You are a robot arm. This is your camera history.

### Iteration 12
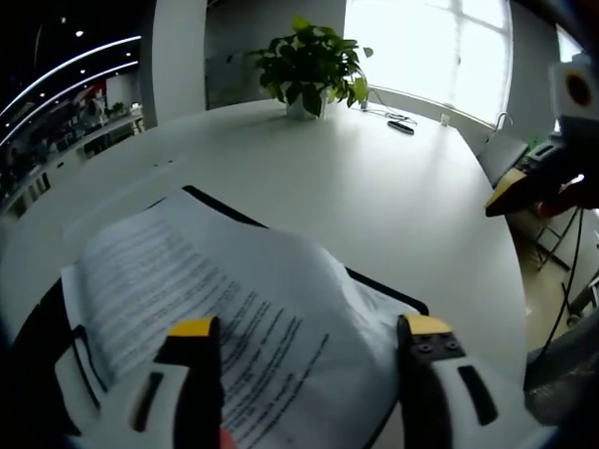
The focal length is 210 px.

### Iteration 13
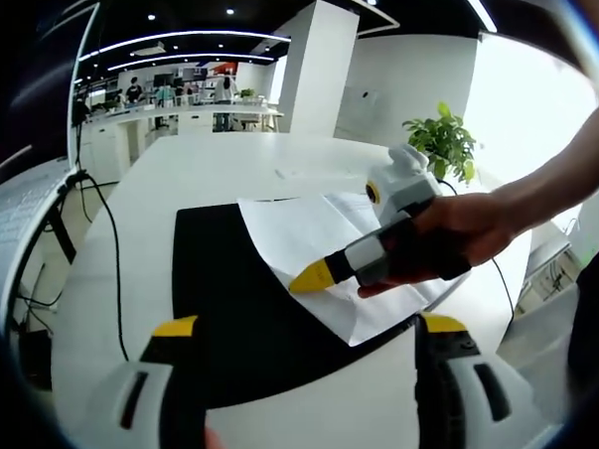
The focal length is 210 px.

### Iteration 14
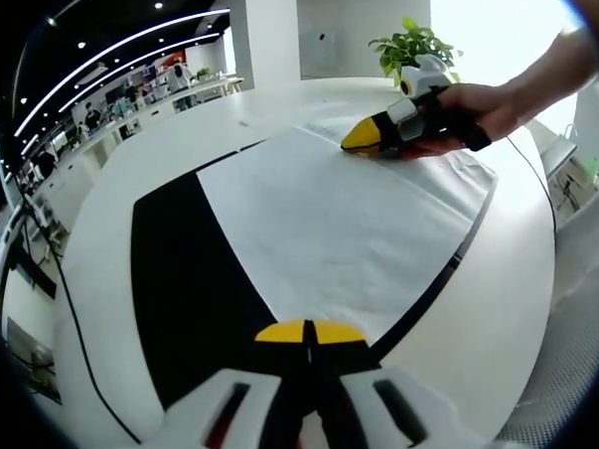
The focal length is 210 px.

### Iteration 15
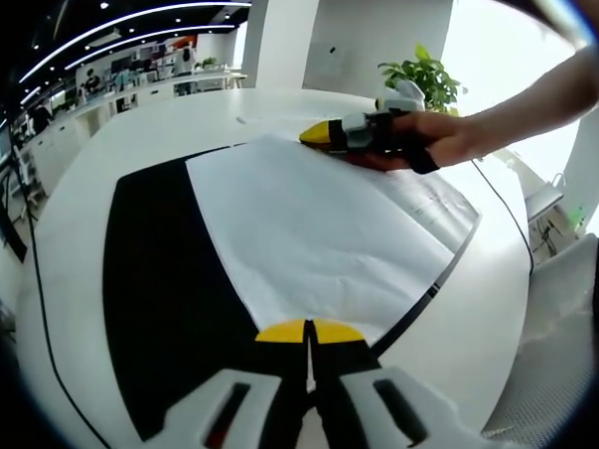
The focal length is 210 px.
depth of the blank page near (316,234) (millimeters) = 178
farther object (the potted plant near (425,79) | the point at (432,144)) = potted plant near (425,79)
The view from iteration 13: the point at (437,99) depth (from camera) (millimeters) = 1909
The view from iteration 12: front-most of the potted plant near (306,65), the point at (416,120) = potted plant near (306,65)
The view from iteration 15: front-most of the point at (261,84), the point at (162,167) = point at (162,167)
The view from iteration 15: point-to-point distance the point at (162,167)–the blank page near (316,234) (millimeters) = 233
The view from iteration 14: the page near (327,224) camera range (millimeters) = 177
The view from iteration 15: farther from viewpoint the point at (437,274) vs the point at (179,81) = point at (179,81)
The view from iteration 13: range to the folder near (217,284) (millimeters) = 229
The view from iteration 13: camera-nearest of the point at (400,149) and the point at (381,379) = point at (381,379)
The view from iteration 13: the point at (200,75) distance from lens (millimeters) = 3469
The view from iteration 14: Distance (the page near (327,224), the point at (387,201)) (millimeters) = 66
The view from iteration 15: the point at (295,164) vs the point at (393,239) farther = point at (295,164)
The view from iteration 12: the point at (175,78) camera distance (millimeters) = 1726
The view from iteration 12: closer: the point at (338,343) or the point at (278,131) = point at (338,343)
